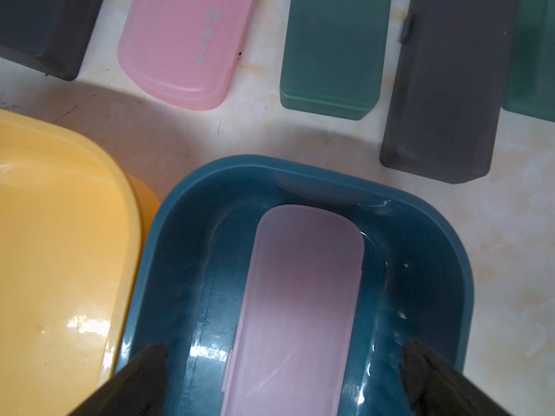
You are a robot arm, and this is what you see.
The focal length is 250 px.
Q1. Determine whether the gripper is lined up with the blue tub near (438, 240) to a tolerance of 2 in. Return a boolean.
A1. False

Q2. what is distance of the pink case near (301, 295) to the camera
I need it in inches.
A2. In camera coordinates, the pink case near (301, 295) has a depth of 7 in.

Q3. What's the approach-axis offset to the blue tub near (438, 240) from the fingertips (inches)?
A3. Ignoring sideways offset, the blue tub near (438, 240) is ahead of the fingertips along the approach axis by 2 in.

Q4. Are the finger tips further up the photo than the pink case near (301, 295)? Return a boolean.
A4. False.

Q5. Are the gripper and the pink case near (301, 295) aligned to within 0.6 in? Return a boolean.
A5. False

